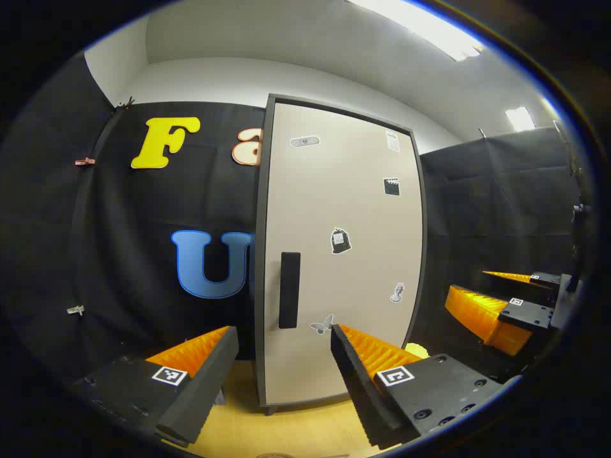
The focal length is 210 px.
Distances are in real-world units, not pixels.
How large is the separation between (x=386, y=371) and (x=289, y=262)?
0.235 m

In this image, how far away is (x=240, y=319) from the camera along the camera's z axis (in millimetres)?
702

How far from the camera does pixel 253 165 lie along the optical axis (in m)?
0.808

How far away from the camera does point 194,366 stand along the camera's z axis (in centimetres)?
7.2

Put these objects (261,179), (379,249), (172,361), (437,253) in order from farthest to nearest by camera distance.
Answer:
(437,253) → (379,249) → (261,179) → (172,361)

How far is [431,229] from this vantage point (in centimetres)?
116.4

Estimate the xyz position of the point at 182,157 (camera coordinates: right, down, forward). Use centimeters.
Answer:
(-49.2, -34.0, 67.6)

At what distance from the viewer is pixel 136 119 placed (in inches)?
22.47

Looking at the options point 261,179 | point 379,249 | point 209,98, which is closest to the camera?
point 261,179

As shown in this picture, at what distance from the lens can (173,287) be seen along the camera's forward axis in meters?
0.620

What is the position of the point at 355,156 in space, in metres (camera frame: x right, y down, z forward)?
(0.101, -0.161, 0.371)

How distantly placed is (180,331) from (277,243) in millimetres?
692

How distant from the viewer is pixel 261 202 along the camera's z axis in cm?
31.4

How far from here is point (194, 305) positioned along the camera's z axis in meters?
0.642

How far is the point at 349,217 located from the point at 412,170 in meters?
0.227

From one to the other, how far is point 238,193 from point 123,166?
0.547 meters

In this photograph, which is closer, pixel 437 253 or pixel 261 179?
pixel 261 179

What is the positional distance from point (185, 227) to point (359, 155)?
64.4 cm

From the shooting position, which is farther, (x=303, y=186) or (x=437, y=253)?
(x=437, y=253)

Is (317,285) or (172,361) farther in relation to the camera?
(317,285)

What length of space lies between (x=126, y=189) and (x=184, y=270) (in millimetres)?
455

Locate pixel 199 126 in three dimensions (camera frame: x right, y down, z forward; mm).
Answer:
(-457, -527, 712)

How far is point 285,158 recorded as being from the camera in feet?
1.090
